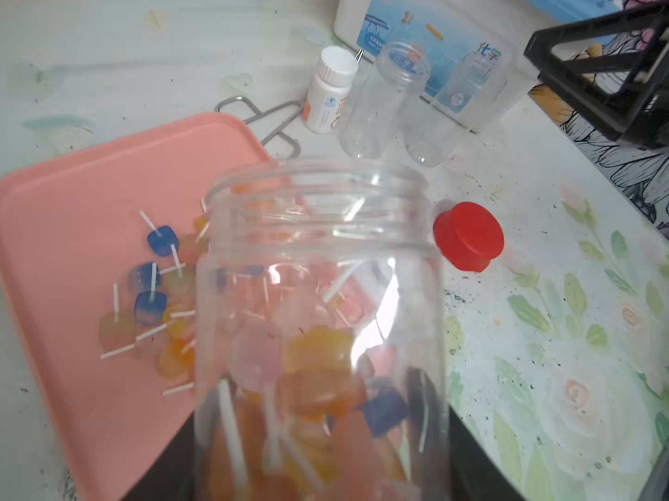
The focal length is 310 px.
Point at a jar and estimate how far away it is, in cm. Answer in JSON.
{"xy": [400, 73], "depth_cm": 29.1}
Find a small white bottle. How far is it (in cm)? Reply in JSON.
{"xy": [338, 65], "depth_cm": 32.1}
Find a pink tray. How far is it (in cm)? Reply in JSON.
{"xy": [62, 225], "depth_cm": 24.6}
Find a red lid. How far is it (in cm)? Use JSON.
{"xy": [468, 231], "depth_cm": 32.7}
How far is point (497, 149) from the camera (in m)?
0.47
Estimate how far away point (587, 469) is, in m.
0.27
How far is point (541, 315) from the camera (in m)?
0.34
